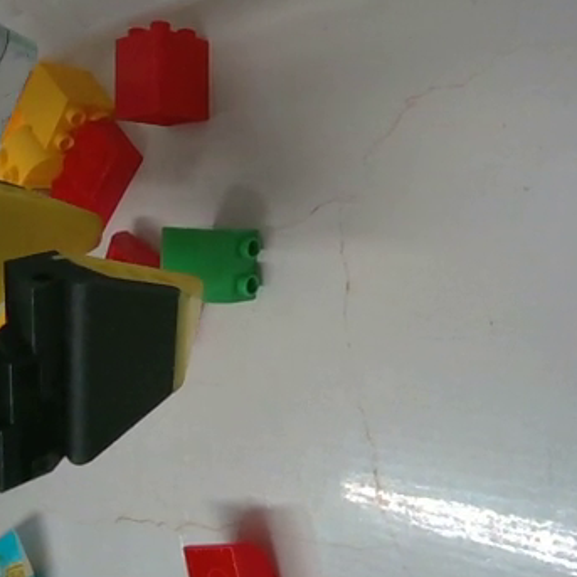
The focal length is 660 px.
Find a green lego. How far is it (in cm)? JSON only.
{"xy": [216, 256], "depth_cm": 28.1}
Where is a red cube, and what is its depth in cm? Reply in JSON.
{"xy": [234, 572], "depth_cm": 26.7}
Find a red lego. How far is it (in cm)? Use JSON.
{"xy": [164, 63], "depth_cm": 29.5}
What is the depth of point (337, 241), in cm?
26.7
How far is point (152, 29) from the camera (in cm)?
29.9
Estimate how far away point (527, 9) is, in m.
0.221
